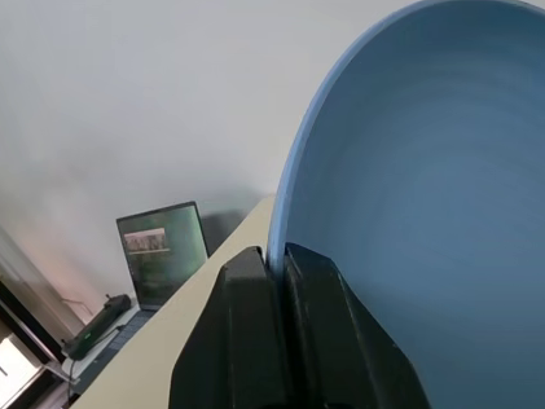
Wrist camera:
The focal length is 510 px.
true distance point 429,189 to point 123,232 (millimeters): 1028
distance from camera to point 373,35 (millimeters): 124
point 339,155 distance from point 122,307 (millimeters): 1156
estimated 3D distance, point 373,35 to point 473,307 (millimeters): 78
